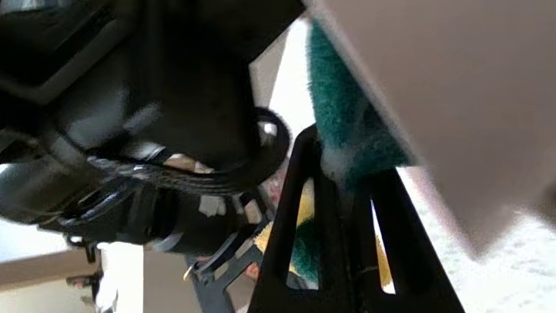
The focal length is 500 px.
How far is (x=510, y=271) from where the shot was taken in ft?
0.807

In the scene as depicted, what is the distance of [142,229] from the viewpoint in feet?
1.656

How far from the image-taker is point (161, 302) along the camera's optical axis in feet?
5.311

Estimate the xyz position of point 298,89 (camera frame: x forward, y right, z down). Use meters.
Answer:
(0.438, 0.019, -0.059)

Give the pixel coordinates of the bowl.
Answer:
(458, 37)

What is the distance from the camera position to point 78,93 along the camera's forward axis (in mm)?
198

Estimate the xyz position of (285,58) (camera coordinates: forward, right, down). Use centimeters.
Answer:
(45.5, 0.7, -9.0)

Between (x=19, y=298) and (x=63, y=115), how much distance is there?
11.808 ft

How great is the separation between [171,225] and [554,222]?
402 mm

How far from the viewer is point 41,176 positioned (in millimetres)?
220

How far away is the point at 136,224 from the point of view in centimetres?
50.0

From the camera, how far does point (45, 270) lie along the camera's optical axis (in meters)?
3.399

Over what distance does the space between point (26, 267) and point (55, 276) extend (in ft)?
0.799

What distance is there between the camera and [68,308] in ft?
11.210

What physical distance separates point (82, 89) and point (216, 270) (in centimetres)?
44.5
